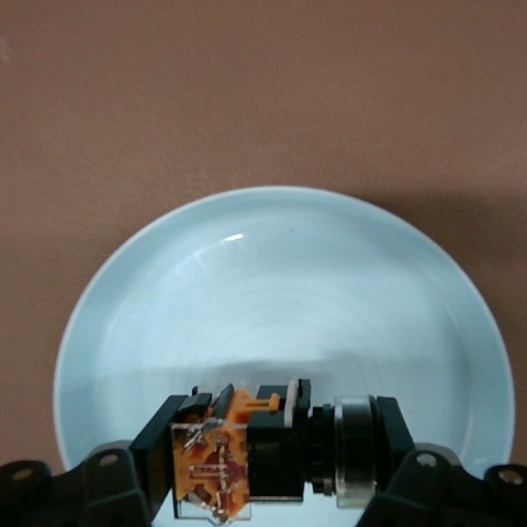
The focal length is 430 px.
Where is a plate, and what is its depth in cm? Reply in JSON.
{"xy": [264, 284], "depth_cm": 17.8}
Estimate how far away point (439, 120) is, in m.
0.17
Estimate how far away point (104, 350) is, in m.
0.18
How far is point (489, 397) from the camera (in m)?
0.17
